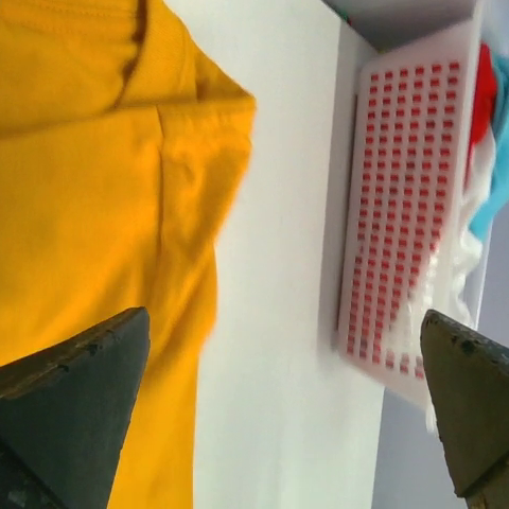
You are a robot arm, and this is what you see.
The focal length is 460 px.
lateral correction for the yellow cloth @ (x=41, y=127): left
